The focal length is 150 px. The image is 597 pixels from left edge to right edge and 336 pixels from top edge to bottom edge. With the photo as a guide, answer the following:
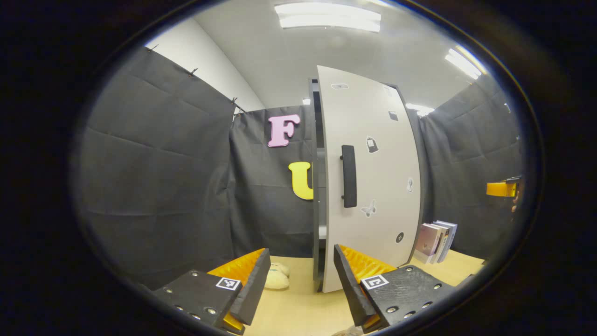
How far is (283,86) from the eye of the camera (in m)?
2.530

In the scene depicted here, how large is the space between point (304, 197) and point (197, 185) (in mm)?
745

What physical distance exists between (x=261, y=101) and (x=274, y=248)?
130.23 inches

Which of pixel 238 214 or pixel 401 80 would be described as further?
pixel 401 80

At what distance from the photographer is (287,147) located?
120.3 centimetres

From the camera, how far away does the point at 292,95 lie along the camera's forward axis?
284.0 centimetres

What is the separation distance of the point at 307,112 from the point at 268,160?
62.8 cm

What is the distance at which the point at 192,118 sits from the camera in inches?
30.83

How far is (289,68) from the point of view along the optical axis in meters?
2.019

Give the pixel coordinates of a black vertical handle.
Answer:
[348, 175]

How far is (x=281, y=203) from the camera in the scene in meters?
1.028

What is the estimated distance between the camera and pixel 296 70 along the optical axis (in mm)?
2071

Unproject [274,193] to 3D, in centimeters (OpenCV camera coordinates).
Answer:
(-16.8, 19.7, 105.5)

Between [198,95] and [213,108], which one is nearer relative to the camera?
[198,95]

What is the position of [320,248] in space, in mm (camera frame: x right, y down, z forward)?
(75, 302, 430)

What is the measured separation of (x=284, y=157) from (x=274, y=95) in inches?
95.11

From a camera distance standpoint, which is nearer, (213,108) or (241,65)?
(213,108)

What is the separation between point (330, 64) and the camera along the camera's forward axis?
184.2cm
